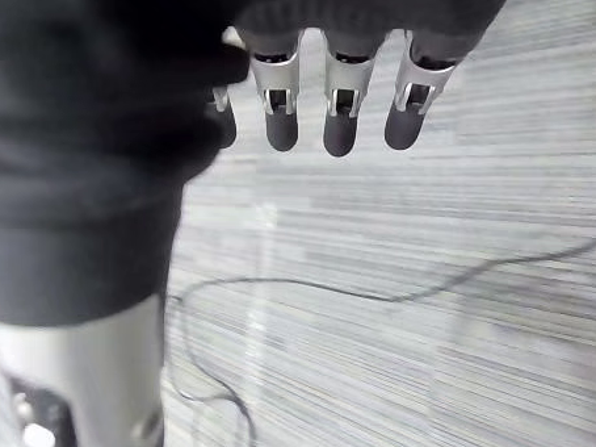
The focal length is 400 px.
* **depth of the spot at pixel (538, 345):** 573 millimetres
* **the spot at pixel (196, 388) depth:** 1031 millimetres
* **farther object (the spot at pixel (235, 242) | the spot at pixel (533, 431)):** the spot at pixel (235, 242)
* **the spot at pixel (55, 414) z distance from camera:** 66 millimetres
